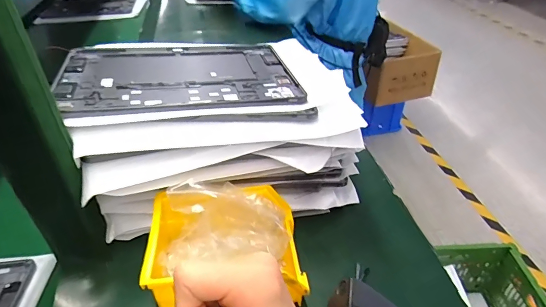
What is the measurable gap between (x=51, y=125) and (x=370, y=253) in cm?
33.3

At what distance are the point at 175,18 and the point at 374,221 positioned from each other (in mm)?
847

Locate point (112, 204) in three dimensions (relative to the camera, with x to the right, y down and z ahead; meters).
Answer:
(-0.168, 0.054, 0.384)

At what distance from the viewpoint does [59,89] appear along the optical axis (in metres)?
0.37

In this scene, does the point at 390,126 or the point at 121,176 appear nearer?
the point at 121,176

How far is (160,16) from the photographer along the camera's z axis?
1.04 metres

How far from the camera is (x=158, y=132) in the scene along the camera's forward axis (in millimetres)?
359

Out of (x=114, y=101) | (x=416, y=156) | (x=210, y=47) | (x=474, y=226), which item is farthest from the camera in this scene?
(x=416, y=156)

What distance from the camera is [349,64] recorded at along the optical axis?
3.708ft

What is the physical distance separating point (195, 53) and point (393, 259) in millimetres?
349

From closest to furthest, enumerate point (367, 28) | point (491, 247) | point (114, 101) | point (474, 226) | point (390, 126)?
1. point (114, 101)
2. point (491, 247)
3. point (367, 28)
4. point (474, 226)
5. point (390, 126)

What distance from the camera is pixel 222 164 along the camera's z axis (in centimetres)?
37.0

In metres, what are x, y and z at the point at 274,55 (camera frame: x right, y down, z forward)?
(0.002, -0.129, 0.485)

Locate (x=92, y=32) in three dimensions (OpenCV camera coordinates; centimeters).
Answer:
(-47.6, -32.0, 97.3)

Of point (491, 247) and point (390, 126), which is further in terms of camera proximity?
point (390, 126)

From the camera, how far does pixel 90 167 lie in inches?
13.26

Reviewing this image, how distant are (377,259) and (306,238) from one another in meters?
0.08

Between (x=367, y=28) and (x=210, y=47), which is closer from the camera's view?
(x=210, y=47)

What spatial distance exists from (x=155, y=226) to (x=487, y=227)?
1.35 metres

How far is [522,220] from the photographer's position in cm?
128.3

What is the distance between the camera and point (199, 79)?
418 millimetres

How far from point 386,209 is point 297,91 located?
7.32 inches

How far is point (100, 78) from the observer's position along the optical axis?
0.41 metres
